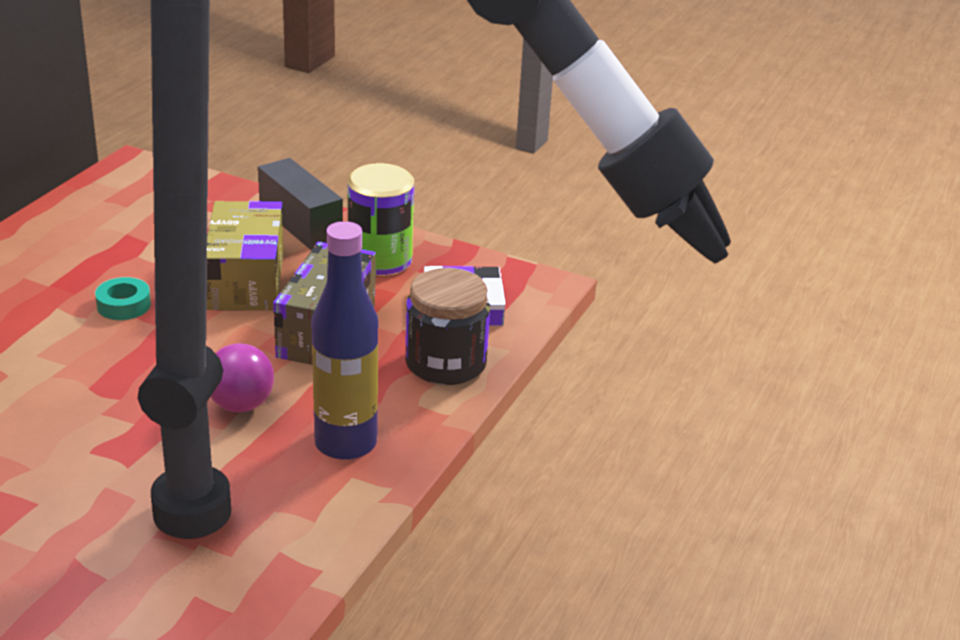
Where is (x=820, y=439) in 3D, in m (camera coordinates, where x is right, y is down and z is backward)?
(0.583, 0.205, -2.382)

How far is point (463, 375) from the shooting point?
1.404 metres

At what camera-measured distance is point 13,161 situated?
1.720 metres

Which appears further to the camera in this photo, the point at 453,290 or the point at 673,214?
the point at 453,290

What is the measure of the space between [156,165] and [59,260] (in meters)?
0.604

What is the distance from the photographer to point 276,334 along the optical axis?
4.661 ft

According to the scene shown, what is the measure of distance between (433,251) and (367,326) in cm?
40.5

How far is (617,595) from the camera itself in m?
2.047

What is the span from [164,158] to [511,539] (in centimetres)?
124.4

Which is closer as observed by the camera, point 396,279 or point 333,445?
point 333,445

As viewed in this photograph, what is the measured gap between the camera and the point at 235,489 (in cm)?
126.4

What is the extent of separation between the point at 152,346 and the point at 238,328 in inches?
3.63

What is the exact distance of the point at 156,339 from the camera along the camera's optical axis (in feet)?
3.668

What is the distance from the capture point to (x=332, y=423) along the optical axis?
1.285 metres

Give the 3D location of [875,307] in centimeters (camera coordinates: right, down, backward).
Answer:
(78.0, -2.5, -274.4)

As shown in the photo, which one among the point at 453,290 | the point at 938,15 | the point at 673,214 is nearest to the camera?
the point at 673,214

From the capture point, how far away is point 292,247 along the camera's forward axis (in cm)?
162.4

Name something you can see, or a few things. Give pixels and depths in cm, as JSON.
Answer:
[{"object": "box", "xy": [244, 255], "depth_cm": 147.5}, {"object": "jar", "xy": [447, 326], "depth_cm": 136.6}]
